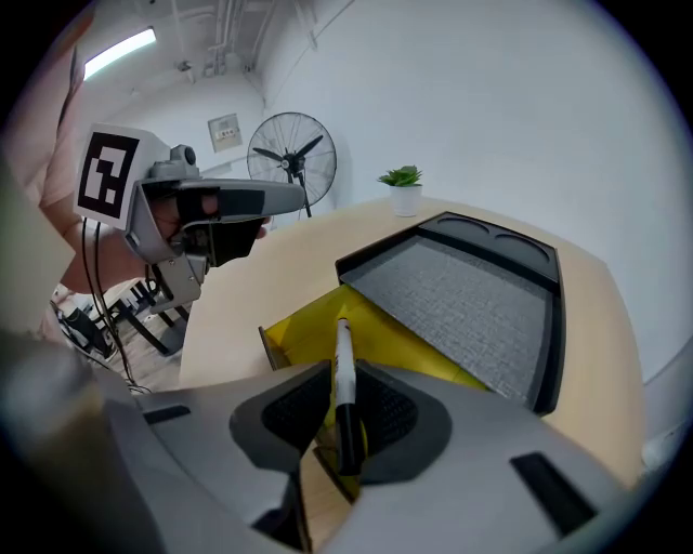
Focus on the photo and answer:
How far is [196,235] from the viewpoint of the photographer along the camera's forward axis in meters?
0.12

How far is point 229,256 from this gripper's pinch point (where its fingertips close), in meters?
0.15

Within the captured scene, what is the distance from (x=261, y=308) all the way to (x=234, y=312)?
5.7 centimetres

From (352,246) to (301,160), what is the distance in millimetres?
1092

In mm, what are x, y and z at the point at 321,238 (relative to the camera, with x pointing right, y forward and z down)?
(-68, 450, -116)

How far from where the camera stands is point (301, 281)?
1.001 ft

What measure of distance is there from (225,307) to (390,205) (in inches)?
26.26

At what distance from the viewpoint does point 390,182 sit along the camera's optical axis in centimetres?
45.2

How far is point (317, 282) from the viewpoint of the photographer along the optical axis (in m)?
0.29

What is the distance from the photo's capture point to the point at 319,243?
42.4 centimetres

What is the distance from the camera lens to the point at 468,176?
1.670 feet

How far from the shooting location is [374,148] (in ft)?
2.62

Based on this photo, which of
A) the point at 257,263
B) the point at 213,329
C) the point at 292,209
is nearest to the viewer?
the point at 292,209

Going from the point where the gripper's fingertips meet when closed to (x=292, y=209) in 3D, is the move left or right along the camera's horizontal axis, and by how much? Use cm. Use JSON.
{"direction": "left", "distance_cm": 4.1}

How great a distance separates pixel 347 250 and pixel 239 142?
9.172ft

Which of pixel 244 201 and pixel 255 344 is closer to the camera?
pixel 244 201

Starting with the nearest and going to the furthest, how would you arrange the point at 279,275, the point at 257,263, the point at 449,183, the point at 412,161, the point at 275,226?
the point at 279,275 → the point at 257,263 → the point at 449,183 → the point at 412,161 → the point at 275,226

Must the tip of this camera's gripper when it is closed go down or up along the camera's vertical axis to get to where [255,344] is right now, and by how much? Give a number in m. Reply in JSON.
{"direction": "down", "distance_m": 0.037}

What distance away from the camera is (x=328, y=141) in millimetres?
904

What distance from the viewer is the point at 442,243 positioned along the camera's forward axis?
0.661ft

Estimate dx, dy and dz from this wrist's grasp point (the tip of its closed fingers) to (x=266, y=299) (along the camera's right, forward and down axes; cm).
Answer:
(-13.4, 17.2, -1.8)

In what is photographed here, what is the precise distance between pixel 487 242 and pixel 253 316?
0.35 metres

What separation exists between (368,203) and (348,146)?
63.4 cm

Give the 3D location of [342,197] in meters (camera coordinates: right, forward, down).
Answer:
(-0.022, 1.272, -0.683)

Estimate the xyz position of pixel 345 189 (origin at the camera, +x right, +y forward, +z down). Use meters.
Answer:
(0.005, 1.194, -0.708)

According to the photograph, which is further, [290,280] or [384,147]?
[384,147]

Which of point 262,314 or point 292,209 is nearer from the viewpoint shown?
point 292,209
